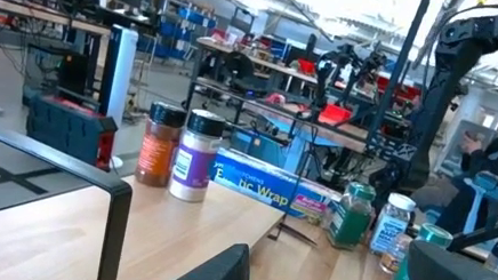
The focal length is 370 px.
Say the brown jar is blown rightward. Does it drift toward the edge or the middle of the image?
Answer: the middle
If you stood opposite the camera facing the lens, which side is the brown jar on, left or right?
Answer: right
